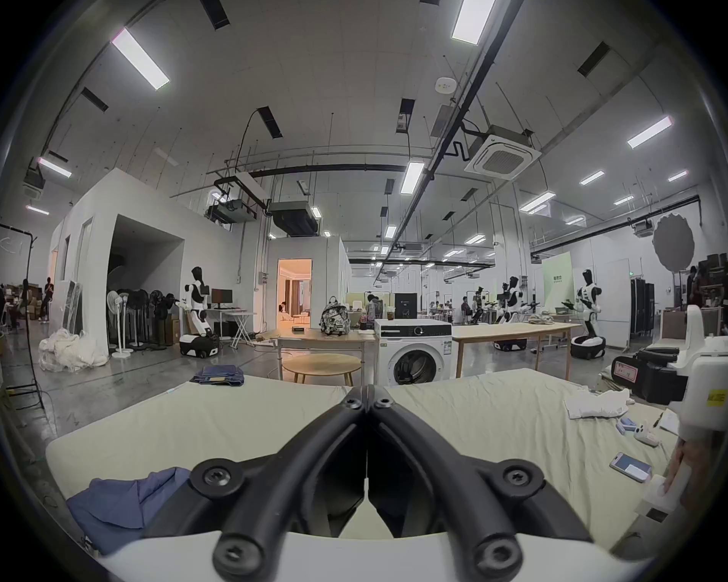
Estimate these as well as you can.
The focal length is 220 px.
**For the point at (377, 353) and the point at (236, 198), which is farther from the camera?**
The point at (236, 198)

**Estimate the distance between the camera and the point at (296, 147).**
5.09 m

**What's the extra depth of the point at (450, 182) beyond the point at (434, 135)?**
2.19 m

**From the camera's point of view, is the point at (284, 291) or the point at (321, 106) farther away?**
The point at (284, 291)

